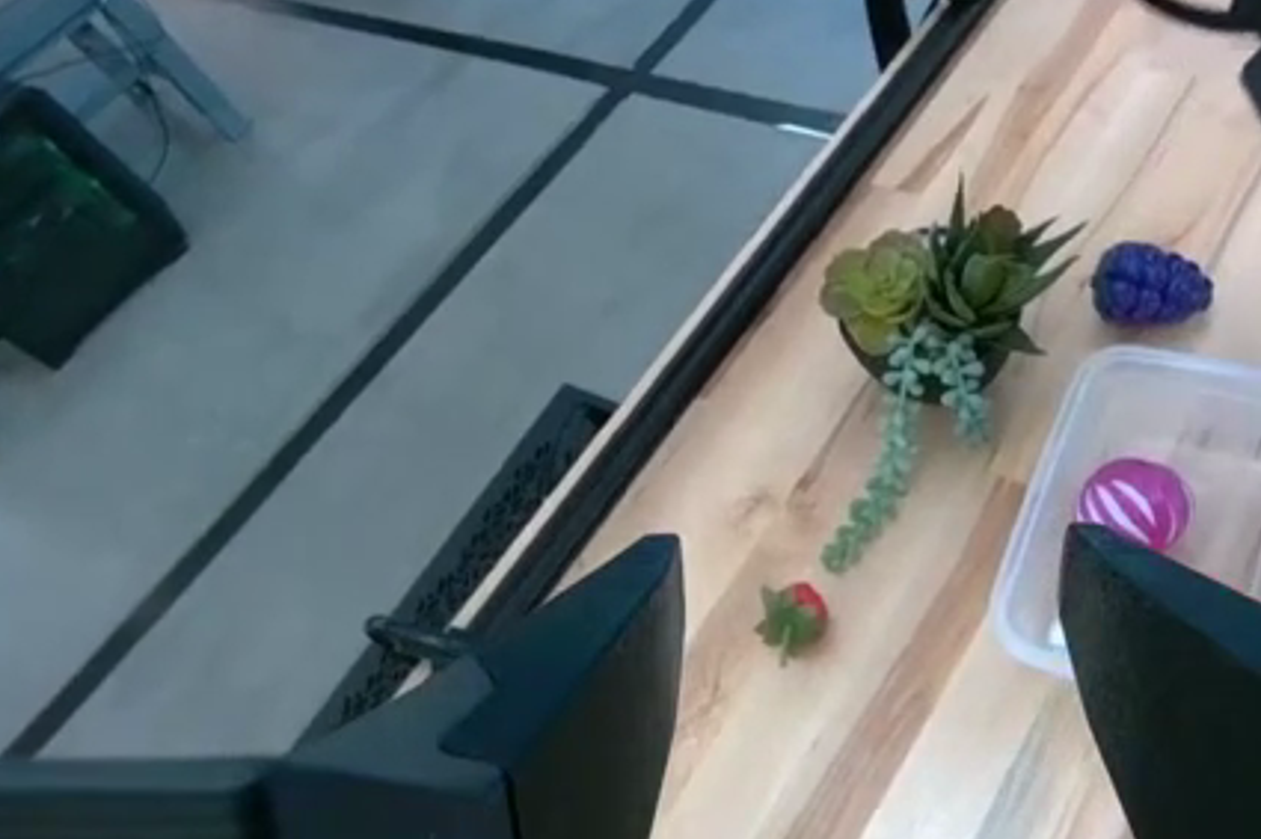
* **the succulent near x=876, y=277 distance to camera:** 51.7 cm.
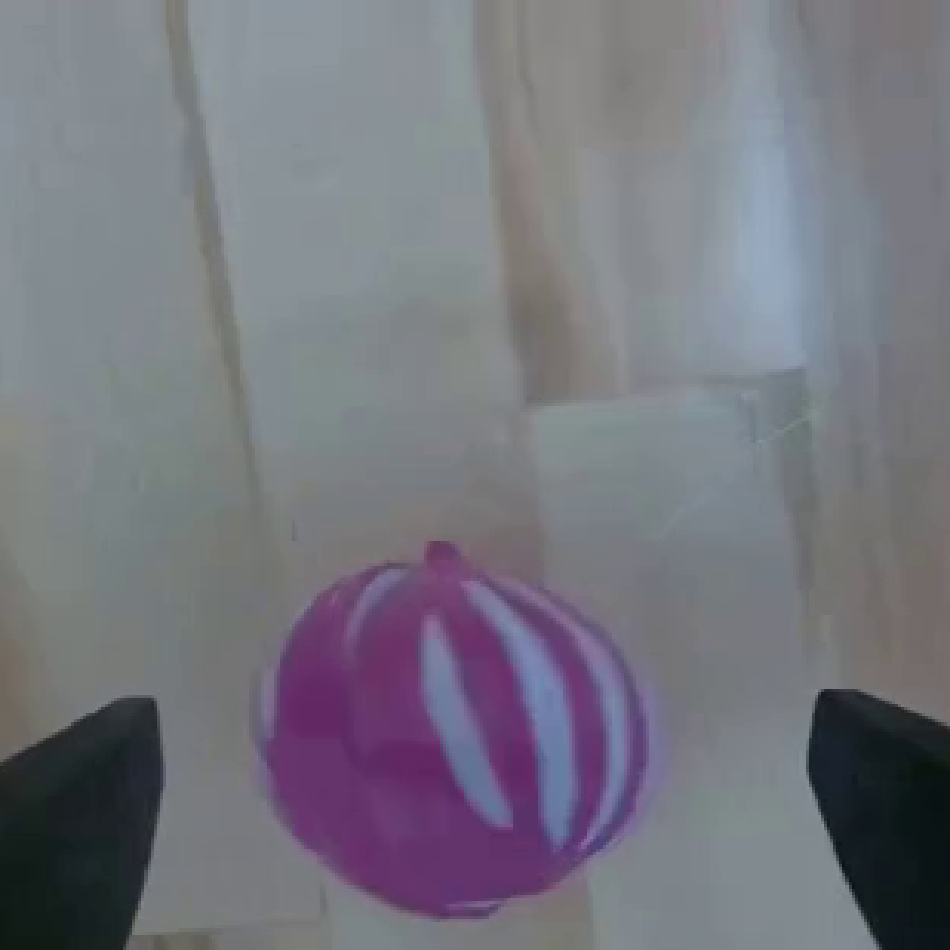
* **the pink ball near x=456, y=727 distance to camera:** 11.5 cm.
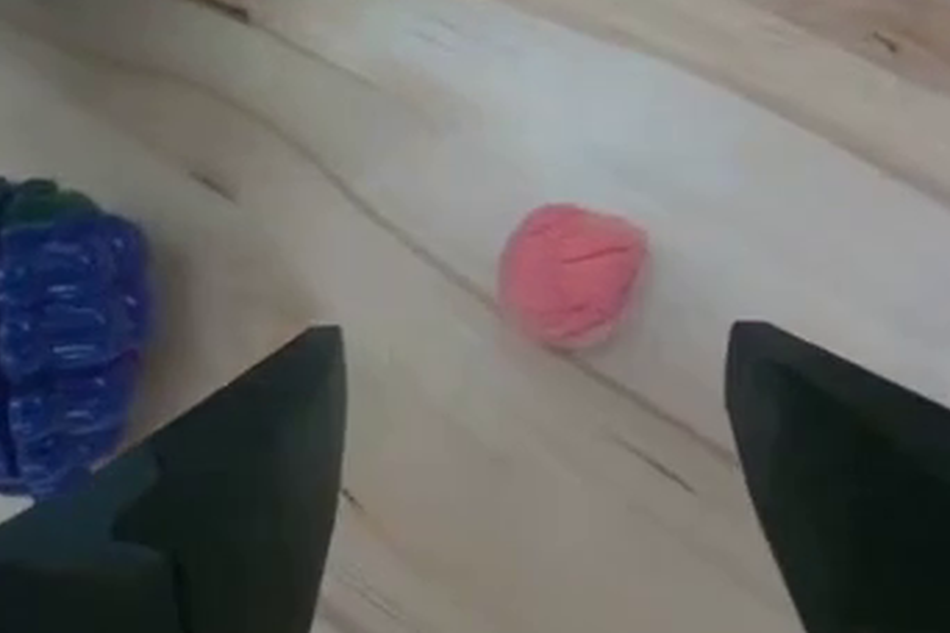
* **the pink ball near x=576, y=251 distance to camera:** 16.4 cm.
